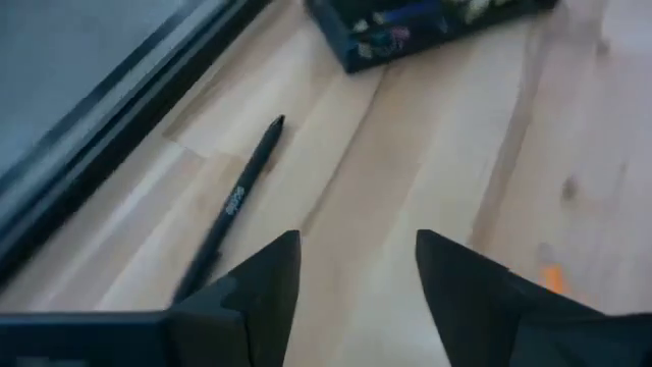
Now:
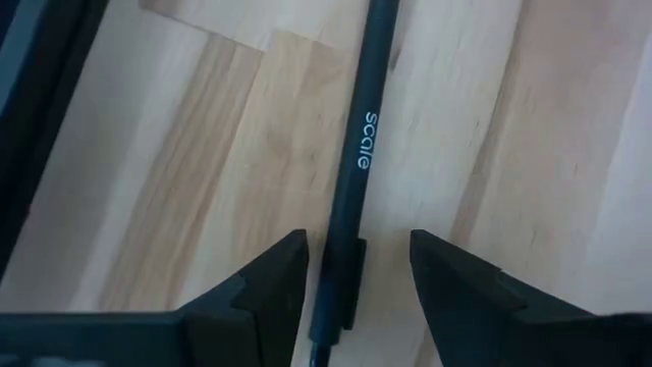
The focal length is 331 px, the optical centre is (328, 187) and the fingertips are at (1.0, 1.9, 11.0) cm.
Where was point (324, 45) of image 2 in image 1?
[237, 156]
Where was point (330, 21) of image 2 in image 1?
[244, 147]
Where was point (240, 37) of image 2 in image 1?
[199, 151]
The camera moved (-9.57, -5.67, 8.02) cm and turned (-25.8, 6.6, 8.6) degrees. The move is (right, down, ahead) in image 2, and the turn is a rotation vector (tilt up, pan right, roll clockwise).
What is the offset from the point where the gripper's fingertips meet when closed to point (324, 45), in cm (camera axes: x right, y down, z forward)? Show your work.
Match in image 1: (237, 156)
Lens distortion: small
Corrected for the turn = (237, 156) rotated by (25.8, -6.6, -8.6) degrees = (159, 4)
Disparity in x = 159 − 324 = -165 px
Pixels from centre = 159 − 328 = -169 px
Depth = (focal length × move right − pixels from centre × move ahead) ÷ disparity = (331 × (-9.57) − (-169) × 8.02) ÷ (-165) = (-3167.67 − (-1355.38)) ÷ (-165) = -1812.29 ÷ (-165) = 11.0 cm
Right of the camera = (x − centre x) × depth ÷ focal length = (324 − 328) × 11.0 ÷ 331 = -0.1 cm
Down from the camera = (y − centre y) × depth ÷ focal length = (45 − 187) × 11.0 ÷ 331 = -4.7 cm
From the fingertips = (right, down, depth) − fingertips = (-0.1, -4.7, 11.0) − (1.0, 1.9, 11.0) = (-1.1, -6.6, 0.0) cm
Between the fingers? no
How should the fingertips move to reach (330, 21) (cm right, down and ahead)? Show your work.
Match in image 1: (244, 147)
Lens distortion: small
Corrected for the turn = (244, 147) rotated by (25.8, -6.6, -8.6) degrees = (164, -10)
Disparity in x = 164 − 330 = -166 px
Pixels from centre = 164 − 328 = -164 px
Depth = (focal length × move right − pixels from centre × move ahead) ÷ disparity = (331 × (-9.57) − (-164) × 8.02) ÷ (-166) = (-3167.67 − (-1315.28)) ÷ (-166) = -1852.39 ÷ (-166) = 11.2 cm
Right of the camera = (x − centre x) × depth ÷ focal length = (330 − 328) × 11.2 ÷ 331 = 0.1 cm
Down from the camera = (y − centre y) × depth ÷ focal length = (21 − 187) × 11.2 ÷ 331 = -5.6 cm
From the fingertips = (right, down, depth) − fingertips = (0.1, -5.6, 11.2) − (1.0, 1.9, 11.0) = (-0.9, -7.5, 0.2) cm
Between the fingers? no
